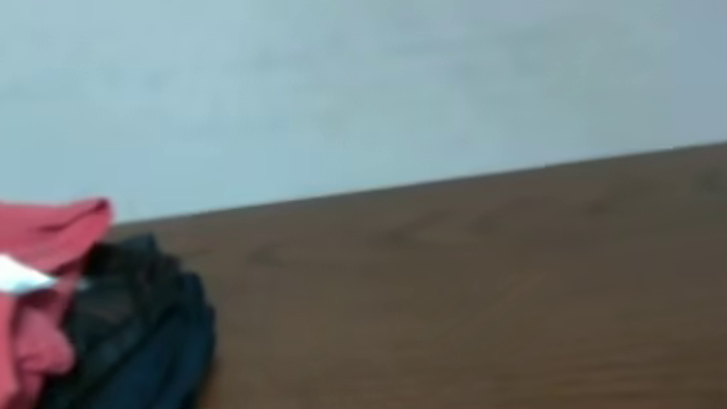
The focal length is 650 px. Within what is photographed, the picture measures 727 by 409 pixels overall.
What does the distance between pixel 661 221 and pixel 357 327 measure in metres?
0.315

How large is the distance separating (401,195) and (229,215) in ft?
0.577

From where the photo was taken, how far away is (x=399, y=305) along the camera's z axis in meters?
0.502

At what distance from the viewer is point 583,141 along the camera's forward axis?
0.730m

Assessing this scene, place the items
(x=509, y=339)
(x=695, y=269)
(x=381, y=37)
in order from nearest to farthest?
(x=509, y=339)
(x=695, y=269)
(x=381, y=37)

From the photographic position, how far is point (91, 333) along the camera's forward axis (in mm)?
358

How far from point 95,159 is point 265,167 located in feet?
0.537

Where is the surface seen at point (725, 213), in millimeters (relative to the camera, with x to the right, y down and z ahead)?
(328, 10, 628)

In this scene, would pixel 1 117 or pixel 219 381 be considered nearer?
pixel 219 381

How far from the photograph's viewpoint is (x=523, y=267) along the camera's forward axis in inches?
21.68

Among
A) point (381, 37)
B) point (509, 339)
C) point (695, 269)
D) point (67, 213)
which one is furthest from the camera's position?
point (381, 37)

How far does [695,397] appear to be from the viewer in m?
0.414

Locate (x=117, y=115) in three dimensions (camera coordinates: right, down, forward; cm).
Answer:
(-22.9, -8.3, 59.0)

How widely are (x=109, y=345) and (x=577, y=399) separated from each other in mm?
287

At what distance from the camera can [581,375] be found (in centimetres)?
43.2

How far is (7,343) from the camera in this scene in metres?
0.277

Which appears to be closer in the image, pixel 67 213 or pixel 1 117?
pixel 67 213

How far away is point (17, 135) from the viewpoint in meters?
0.572

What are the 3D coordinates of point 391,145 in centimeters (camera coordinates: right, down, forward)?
(2.7, -5.9, 67.4)

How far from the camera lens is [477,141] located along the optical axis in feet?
2.286

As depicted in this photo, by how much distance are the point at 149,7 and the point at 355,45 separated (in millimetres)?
190

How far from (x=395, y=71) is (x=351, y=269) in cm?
20.9

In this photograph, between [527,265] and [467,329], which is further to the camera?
[527,265]
